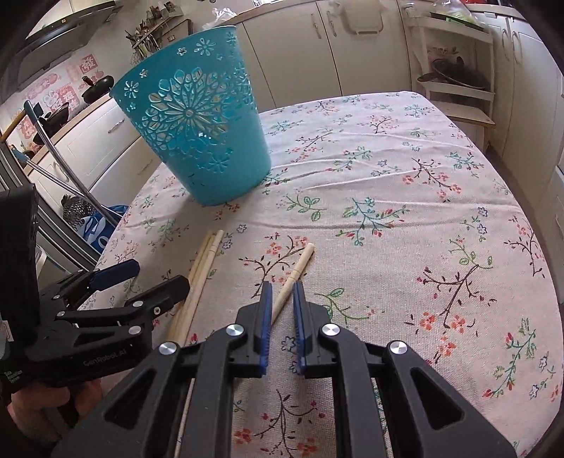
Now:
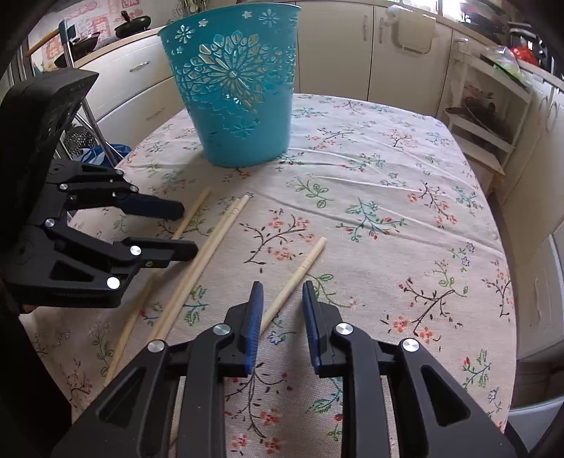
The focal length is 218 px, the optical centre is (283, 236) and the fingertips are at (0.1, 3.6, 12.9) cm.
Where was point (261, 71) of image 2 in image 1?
[215, 101]
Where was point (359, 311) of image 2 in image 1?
[379, 319]
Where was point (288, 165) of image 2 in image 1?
[274, 186]
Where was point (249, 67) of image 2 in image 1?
[202, 102]
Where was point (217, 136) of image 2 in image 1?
[196, 177]
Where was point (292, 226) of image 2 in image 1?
[290, 247]
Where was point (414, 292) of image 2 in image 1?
[435, 281]
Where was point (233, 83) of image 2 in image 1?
[193, 122]
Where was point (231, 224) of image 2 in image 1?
[230, 261]
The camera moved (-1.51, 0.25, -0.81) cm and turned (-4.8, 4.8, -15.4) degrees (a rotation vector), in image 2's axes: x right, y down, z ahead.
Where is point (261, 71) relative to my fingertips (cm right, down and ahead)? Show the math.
Same point in image 1: (215, 101)
Lens distortion: significant, but it mostly cancels in the depth
Corrected for the turn = (215, 101) rotated by (4.8, -4.8, 15.4) degrees = (234, 53)
Parallax in x = 234 - 261 = -27 px
Pixels from centre = 234 - 283 = -49 px
Depth = (focal length * move right - pixels from centre * move ahead) / parallax = (218 * (-1.51) - (-49) * (-0.81)) / (-27) = (-329.18 - 39.69) / (-27) = -368.87 / (-27) = 13.7 cm
Right of the camera ~ -1.8 cm
Down from the camera ~ -13.3 cm
From the fingertips = (right, down, depth) - fingertips = (-1.8, -13.3, 13.7) - (0.1, 3.6, 12.9) = (-1.9, -16.9, 0.8) cm
Would closing now pinch that exact spot? no
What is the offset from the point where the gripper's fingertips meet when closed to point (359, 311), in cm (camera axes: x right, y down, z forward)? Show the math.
Same point in image 1: (379, 319)
Lens distortion: significant, but it mostly cancels in the depth
Corrected for the turn = (379, 319) rotated by (4.8, -4.8, 15.4) degrees = (334, 316)
Parallax in x = 334 - 359 = -25 px
Pixels from centre = 334 - 283 = 51 px
Depth = (focal length * move right - pixels from centre * move ahead) / parallax = (218 * (-1.51) - 51 * (-0.81)) / (-25) = (-329.18 - (-41.31)) / (-25) = -287.87 / (-25) = 11.5 cm
Right of the camera ~ 4.4 cm
Down from the camera ~ 4.3 cm
From the fingertips = (right, down, depth) - fingertips = (4.4, 4.3, 11.5) - (0.1, 3.6, 12.9) = (4.3, 0.7, -1.4) cm
Would closing now pinch that exact spot? maybe
